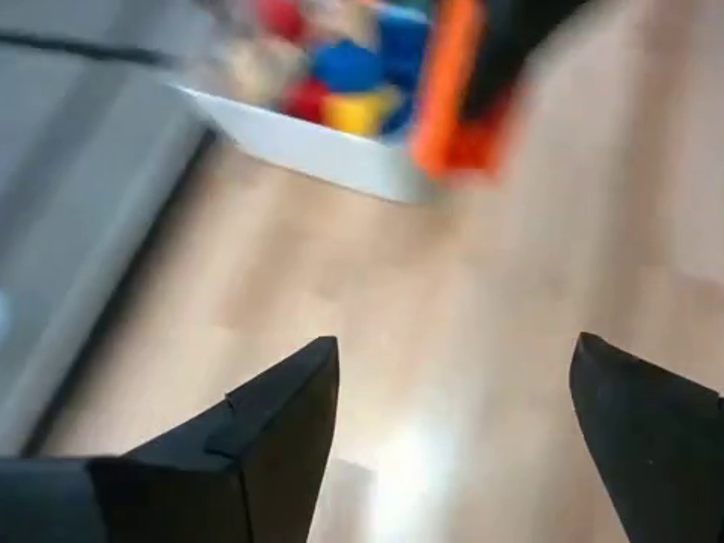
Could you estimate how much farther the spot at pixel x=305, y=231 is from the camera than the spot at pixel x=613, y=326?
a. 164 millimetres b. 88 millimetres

b.

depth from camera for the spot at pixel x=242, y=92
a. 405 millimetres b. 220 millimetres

a.

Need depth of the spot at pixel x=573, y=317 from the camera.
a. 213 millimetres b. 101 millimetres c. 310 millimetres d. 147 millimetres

c.

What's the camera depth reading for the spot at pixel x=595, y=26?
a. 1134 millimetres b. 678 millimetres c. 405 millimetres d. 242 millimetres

c.

